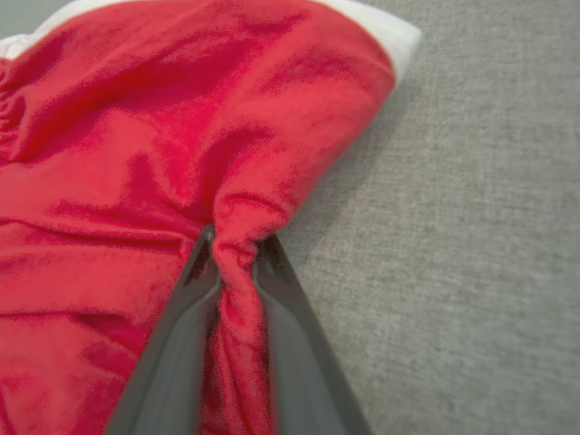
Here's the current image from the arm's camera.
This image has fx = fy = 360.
Which is closer: the point at (157,53), the point at (555,42)?
The point at (157,53)
For the point at (453,120) and the point at (260,98), whose distance to the camera is larger?
The point at (453,120)
Which lies at the greater depth: the point at (64,114) or the point at (577,300)?
The point at (64,114)
How far back from the lens is the point at (552,309)?
8.2 cm
How far is the point at (64,114) located from the point at (555,42)?
15.8 cm
